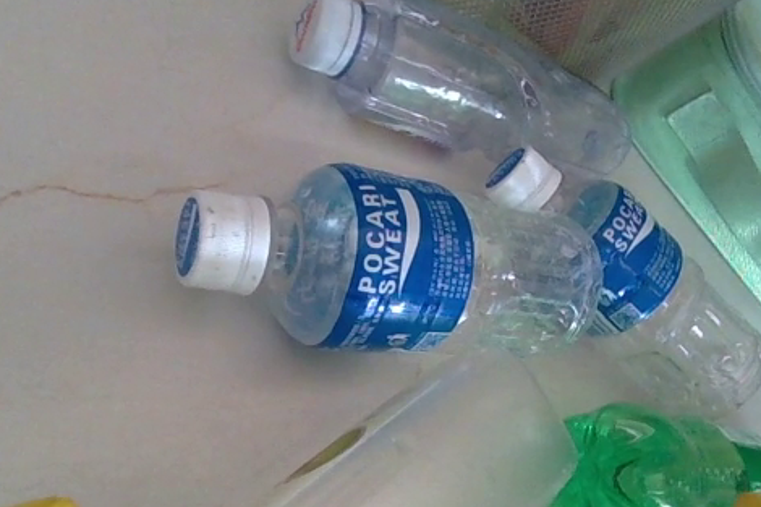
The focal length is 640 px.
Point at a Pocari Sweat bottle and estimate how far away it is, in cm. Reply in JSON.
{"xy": [378, 259], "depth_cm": 19.2}
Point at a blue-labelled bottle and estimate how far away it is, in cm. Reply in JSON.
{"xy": [672, 332], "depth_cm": 29.2}
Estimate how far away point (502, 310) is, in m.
0.228
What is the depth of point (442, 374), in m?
0.211
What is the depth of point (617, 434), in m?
0.252
